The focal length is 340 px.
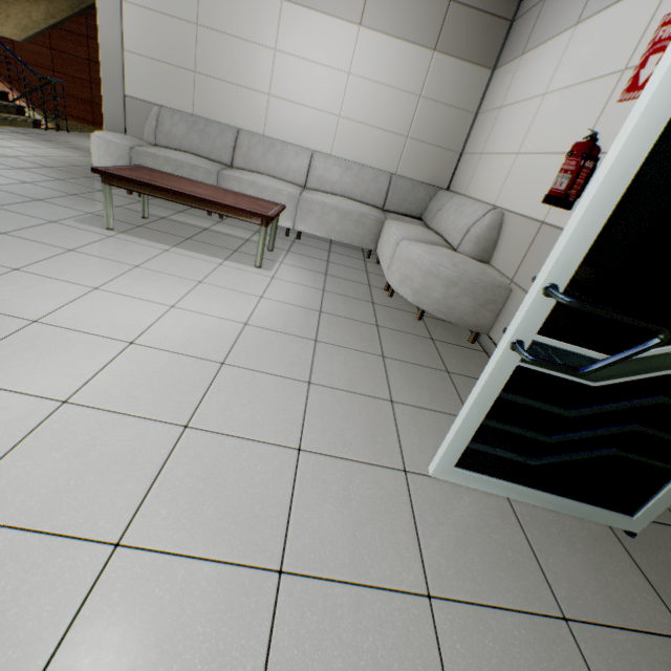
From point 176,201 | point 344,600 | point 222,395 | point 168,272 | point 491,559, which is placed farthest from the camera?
point 176,201

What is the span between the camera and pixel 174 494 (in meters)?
1.19

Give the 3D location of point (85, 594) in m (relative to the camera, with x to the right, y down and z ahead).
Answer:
(-0.67, 0.69, 0.90)

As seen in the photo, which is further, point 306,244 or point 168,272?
point 306,244

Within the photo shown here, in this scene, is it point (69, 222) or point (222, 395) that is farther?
point (69, 222)

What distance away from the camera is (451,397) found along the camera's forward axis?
2189mm

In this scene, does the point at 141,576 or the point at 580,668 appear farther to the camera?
the point at 580,668

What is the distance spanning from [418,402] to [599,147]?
2.02 metres

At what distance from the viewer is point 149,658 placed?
0.82 m

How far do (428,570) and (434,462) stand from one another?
1.47 ft

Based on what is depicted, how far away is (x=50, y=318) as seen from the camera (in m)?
1.85

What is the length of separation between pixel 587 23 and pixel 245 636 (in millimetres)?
4424

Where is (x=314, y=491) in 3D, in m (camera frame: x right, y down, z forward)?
(-0.09, 0.62, 1.34)

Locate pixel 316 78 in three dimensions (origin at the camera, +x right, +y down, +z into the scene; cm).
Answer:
(-26, -345, 449)

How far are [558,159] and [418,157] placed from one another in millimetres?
2600

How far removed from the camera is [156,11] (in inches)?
166

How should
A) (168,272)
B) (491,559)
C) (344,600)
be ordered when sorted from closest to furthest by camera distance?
(344,600)
(491,559)
(168,272)

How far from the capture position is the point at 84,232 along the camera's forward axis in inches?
118

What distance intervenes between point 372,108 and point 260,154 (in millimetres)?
1679

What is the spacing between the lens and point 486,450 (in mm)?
1449

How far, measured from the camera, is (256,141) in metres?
4.70

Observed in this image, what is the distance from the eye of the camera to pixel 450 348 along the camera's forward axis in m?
2.85

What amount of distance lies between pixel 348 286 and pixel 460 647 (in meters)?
2.93
